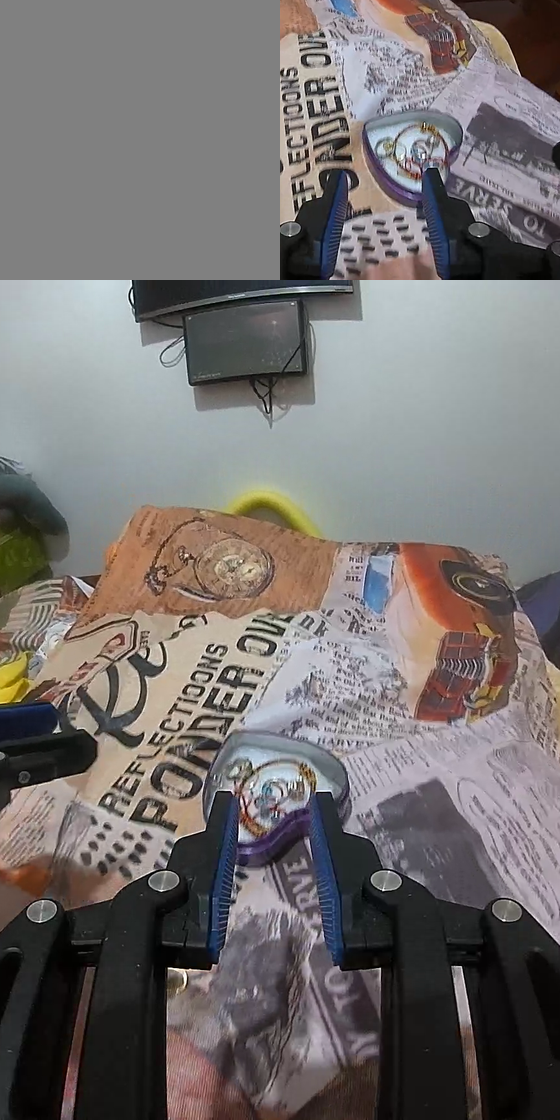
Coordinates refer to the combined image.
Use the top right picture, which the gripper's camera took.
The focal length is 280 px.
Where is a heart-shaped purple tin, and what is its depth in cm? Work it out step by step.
Position in the image: (370, 153)
Edges: (369, 168), (460, 146)
Apparent size = √((460 - 369)² + (168 - 146)²) = 94 px
Physical size ≈ 9.1 cm
Depth = focal length · physical size / apparent size = 280 · 9.1 / 94 = 27.1 cm
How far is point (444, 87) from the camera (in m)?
0.370
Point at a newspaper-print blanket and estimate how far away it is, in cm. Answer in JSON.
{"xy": [294, 95], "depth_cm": 32.3}
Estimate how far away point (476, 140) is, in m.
0.303
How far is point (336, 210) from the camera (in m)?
0.091
